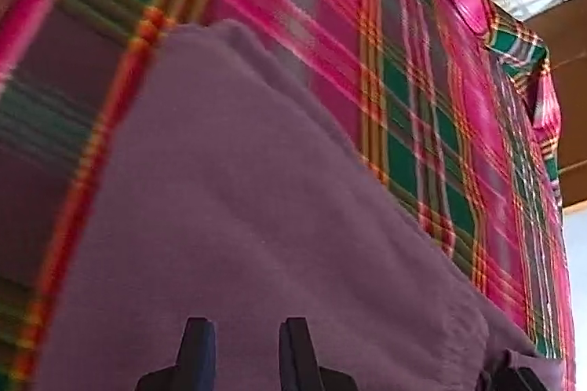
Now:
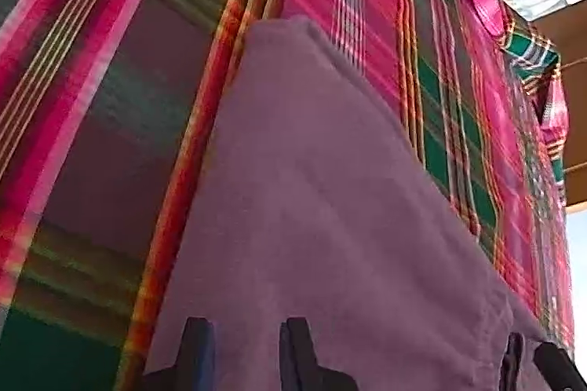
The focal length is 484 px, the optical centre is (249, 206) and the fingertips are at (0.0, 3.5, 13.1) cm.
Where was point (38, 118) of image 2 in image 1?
out of view
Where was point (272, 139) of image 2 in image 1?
[180, 152]
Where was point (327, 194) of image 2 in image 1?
[244, 207]
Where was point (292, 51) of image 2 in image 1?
[208, 58]
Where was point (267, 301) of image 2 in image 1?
[170, 323]
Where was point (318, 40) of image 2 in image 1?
[242, 45]
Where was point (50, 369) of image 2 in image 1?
out of view
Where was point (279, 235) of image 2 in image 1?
[186, 253]
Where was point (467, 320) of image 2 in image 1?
[425, 338]
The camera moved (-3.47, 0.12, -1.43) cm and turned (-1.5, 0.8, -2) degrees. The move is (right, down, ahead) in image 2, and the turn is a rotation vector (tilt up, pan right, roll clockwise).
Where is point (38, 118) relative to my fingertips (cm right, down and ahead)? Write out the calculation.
Same point in image 1: out of view, so can't triangulate
Depth by eye ≈ 13.5 cm
Right of the camera ≈ -6.4 cm
Down from the camera ≈ -2.7 cm
From the fingertips = (right, down, depth) - fingertips = (-6.4, -2.7, 13.5) - (0.0, 3.5, 13.1) = (-6.4, -6.2, 0.4) cm
Is that point where the fingertips would close? no
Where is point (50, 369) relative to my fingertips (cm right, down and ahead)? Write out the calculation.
Same point in image 1: out of view, so can't triangulate
Depth by eye ≈ 11.8 cm
Right of the camera ≈ -5.4 cm
Down from the camera ≈ 4.4 cm
From the fingertips = (right, down, depth) - fingertips = (-5.4, 4.4, 11.8) - (0.0, 3.5, 13.1) = (-5.4, 0.9, -1.3) cm
Is that point where the fingertips would close? no
